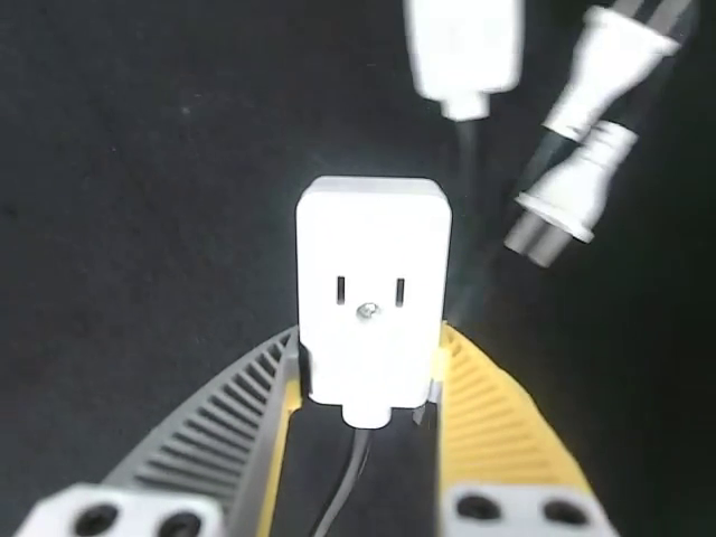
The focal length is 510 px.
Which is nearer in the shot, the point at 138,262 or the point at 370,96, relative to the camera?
the point at 370,96

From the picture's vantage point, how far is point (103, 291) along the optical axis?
20.3 centimetres

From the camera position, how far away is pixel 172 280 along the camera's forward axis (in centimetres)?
20.0

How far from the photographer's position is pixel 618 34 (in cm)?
15.3

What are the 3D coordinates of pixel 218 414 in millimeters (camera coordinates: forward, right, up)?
(95, -24, -28)

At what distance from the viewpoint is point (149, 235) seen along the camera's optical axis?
19.3 centimetres

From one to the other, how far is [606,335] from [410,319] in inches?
4.84

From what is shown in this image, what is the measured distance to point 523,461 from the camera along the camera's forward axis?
0.084 metres

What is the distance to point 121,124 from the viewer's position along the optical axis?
17.8 cm

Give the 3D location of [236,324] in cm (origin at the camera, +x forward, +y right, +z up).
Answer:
(20.7, -4.4, -2.6)

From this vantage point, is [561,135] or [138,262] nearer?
[561,135]

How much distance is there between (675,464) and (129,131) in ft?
0.872

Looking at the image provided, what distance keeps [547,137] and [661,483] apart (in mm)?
172

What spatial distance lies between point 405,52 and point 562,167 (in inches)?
2.58

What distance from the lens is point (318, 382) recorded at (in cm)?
12.7

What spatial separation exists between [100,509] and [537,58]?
0.551 ft

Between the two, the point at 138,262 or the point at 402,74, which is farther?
the point at 138,262

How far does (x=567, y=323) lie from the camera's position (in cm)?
20.2

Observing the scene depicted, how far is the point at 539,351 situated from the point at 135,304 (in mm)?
164

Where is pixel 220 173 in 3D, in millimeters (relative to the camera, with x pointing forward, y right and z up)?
(183, -45, 32)

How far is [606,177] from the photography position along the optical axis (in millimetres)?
171
